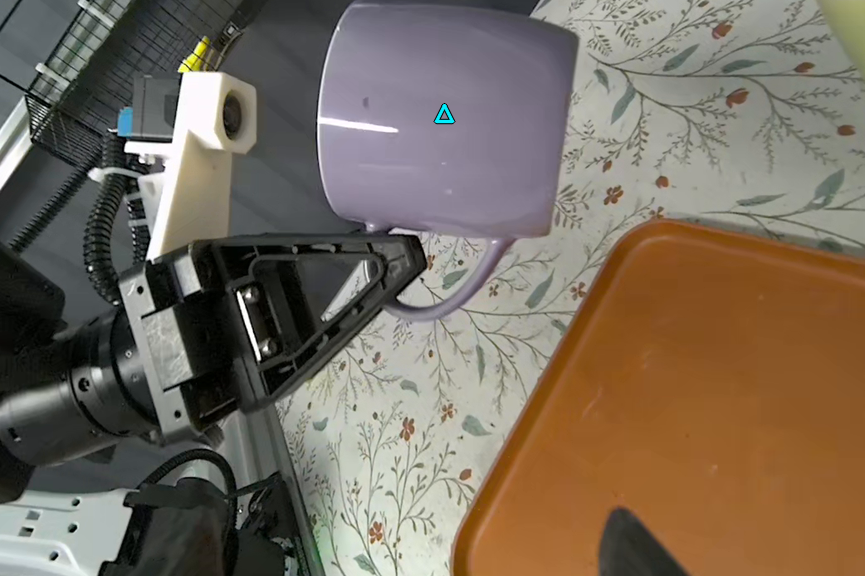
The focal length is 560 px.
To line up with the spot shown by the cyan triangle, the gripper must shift right.
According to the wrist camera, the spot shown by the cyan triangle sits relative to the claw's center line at 3.3 centimetres up.
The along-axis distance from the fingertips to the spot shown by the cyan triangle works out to 11.9 centimetres.
